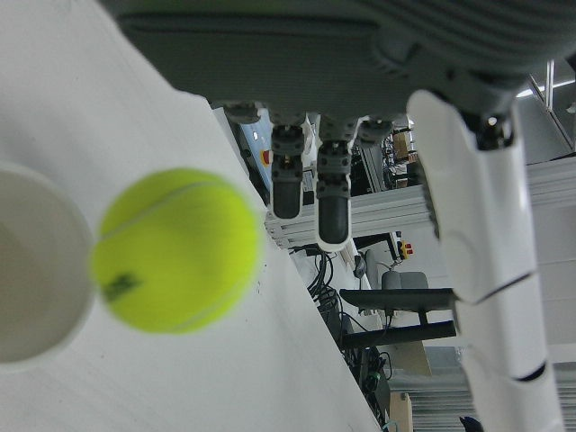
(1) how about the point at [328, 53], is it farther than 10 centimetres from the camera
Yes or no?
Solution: No
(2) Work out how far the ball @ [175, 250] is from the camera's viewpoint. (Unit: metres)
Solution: The camera is 0.171 metres from the ball @ [175, 250].
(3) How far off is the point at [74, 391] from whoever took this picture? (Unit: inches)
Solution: The depth is 12.2 inches.
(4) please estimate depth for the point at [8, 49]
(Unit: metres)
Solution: Close to 0.307 metres.
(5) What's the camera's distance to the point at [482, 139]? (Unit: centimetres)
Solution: The camera is 7.8 centimetres from the point at [482, 139].
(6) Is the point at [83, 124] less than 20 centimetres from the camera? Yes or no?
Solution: No
